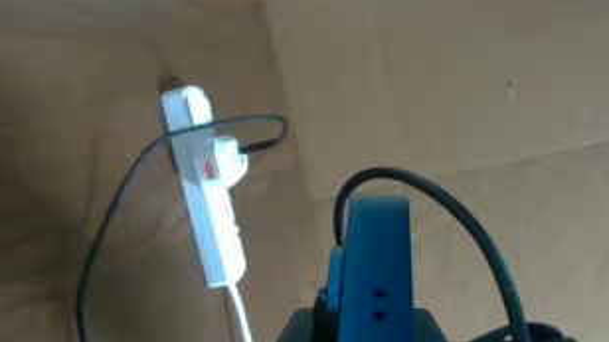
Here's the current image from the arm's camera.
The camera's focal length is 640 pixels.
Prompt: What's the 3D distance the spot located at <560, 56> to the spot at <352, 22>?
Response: about 12.9in

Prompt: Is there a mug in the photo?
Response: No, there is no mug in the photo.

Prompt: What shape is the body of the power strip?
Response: Long and narrow, roughly rectangular

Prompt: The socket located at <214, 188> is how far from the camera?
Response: about 26.6in

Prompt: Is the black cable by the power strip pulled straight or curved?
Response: The black cable is curved, bending round in a loop.

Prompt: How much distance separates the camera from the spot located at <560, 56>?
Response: about 36.6in

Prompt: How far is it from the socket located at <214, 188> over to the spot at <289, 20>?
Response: about 18.2in

